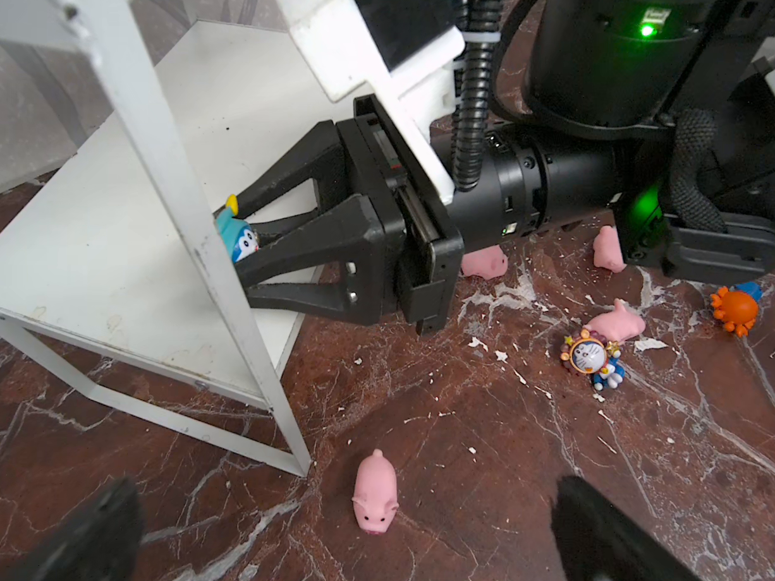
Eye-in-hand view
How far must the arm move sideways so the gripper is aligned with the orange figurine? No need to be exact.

Right 14 in

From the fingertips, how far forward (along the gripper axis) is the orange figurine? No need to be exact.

~10 in

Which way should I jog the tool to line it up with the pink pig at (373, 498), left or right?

Right

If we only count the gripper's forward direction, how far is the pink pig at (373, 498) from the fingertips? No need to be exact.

~5 in

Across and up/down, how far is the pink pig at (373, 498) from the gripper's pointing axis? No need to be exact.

Right 1 in, down 7 in

